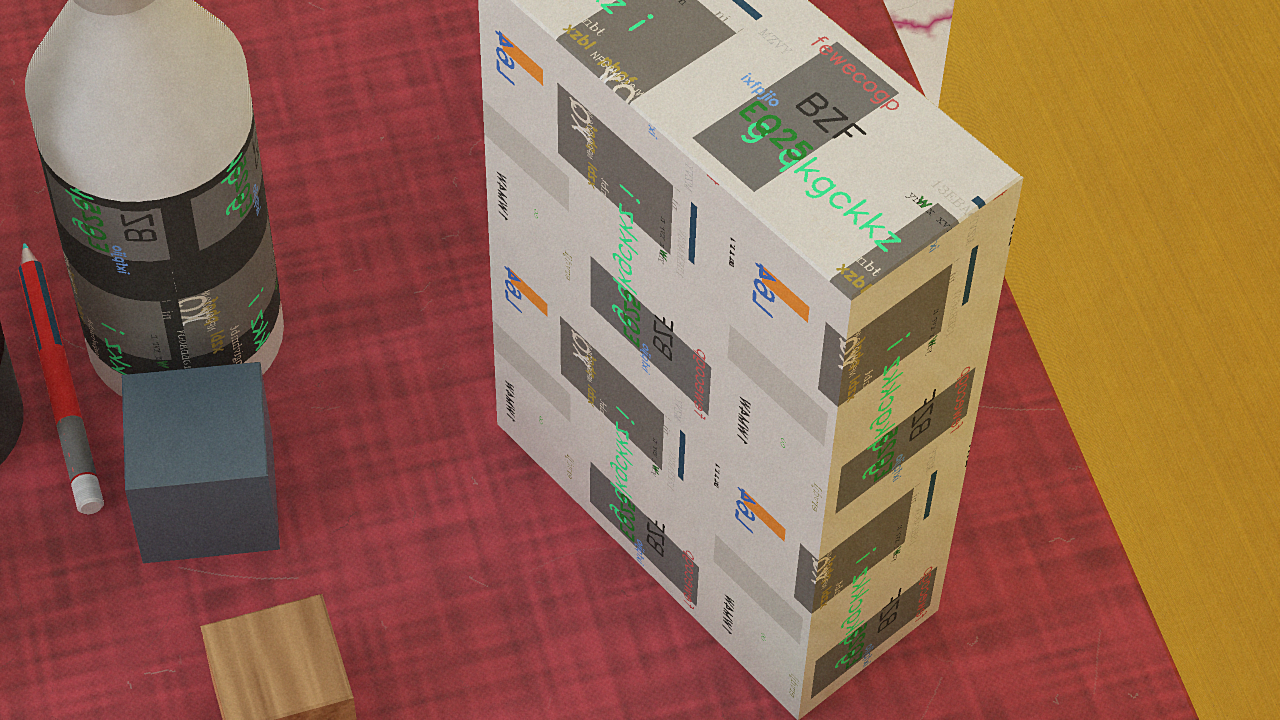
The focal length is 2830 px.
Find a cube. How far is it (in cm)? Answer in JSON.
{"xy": [199, 462], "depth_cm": 88.7}
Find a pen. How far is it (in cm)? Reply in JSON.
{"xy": [60, 384], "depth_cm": 94.7}
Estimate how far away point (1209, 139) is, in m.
1.347
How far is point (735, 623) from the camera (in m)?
0.882
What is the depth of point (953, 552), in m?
0.924
